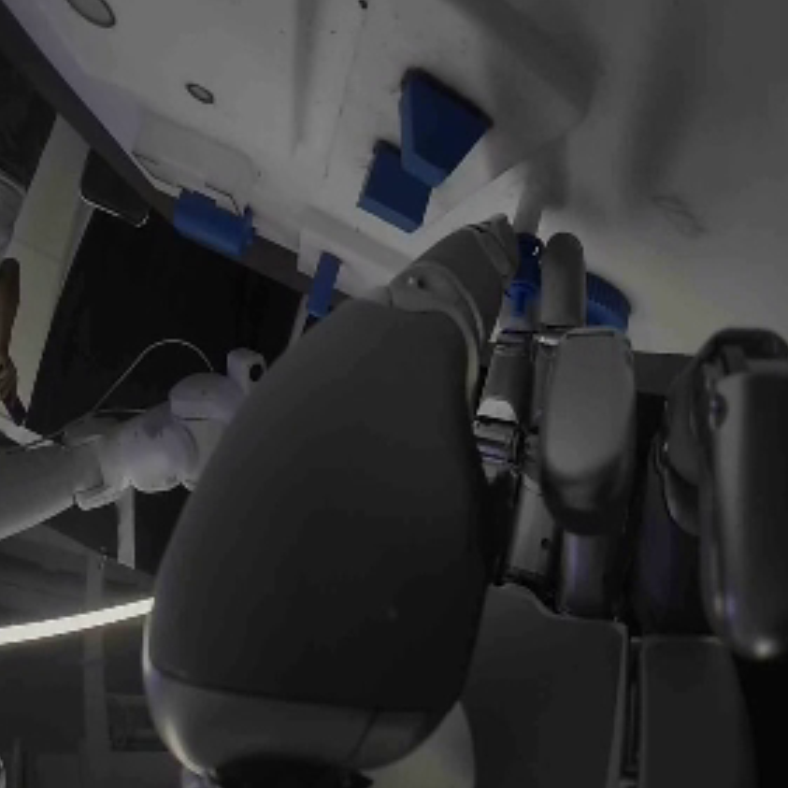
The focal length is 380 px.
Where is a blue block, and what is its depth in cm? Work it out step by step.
Location: (441, 124)
Endpoints: (402, 106), (463, 156)
Span in the image = √((463 − 402)² + (156 − 106)²) = 79 px
Actual span ≈ 1.7 cm
Distance = focal length × actual span / span in the image = 380 × 1.7 / 79 = 8.2 cm
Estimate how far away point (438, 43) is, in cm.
7.2
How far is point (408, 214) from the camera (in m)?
0.12
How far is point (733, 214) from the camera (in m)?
0.09
